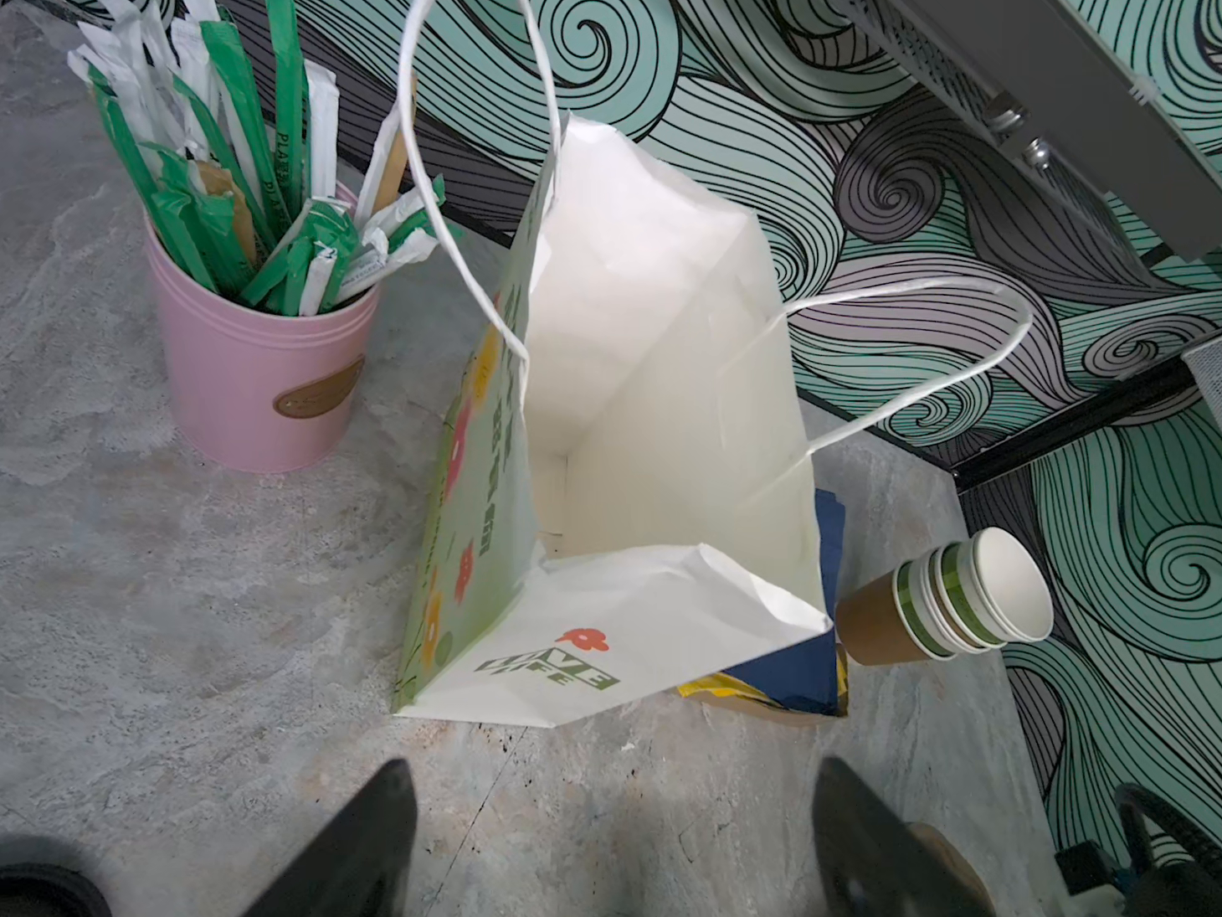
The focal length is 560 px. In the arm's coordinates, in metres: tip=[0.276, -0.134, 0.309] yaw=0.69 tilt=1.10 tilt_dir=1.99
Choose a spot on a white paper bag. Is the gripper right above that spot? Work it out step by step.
White paper bag: at (618, 558)
Going straight down, the gripper lands at: (353, 827)
Error right in the image ≈ 0.027 m
Error up in the image ≈ 0.062 m
Image right, in the arm's axes = (cos(yaw), sin(yaw)) = (cos(0.69), sin(0.69)) = (0.771, 0.637)
Image up, in the arm's axes = (-sin(yaw), cos(yaw)) = (-0.637, 0.771)
Move = error right × image right + error up × image up = 0.027 × (0.771, 0.637) + 0.062 × (-0.637, 0.771) = (-0.019, 0.065) m
Target = tip + move = (0.276, -0.134) + (-0.019, 0.065) = (0.257, -0.069) m
Length of the move = √((-0.019)² + 0.065²) = 0.068 m
Lined up (within 0.02 m)? 0.068 ≥ 0.02, so no
